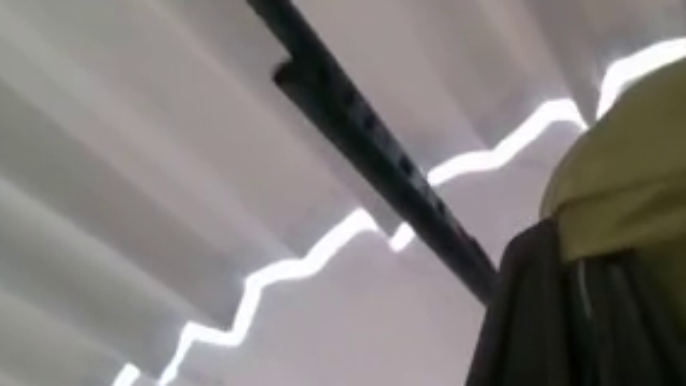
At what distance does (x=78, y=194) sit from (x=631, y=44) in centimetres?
98.5

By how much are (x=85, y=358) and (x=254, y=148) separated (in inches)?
22.63

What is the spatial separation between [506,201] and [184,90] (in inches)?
22.22

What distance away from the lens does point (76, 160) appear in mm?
1397

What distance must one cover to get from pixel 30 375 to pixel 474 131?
0.971m

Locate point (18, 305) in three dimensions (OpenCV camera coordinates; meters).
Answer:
(-0.564, 0.205, 1.502)

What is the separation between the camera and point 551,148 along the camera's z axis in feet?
4.610

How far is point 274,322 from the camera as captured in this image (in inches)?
61.69

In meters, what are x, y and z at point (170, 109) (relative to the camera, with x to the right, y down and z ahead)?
(-0.267, -0.128, 1.346)

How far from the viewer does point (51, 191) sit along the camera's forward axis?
138.6cm

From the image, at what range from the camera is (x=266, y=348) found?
153.1 centimetres

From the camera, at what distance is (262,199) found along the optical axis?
149.8 centimetres

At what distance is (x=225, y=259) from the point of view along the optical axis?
1608mm

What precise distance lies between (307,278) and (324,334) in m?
0.160

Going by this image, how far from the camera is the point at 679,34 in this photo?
135.3 cm

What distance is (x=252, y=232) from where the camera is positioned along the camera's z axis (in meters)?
1.568

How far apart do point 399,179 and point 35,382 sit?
128.5 cm

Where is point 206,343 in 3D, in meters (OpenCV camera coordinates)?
(-0.268, 0.309, 1.641)
